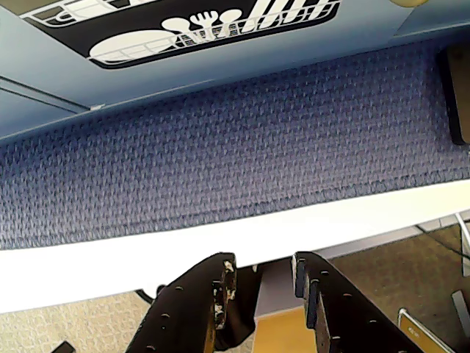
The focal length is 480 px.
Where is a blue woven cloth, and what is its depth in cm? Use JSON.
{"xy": [258, 147], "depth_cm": 29.1}
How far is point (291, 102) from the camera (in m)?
0.29
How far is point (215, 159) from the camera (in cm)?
29.3
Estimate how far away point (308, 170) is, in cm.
29.1
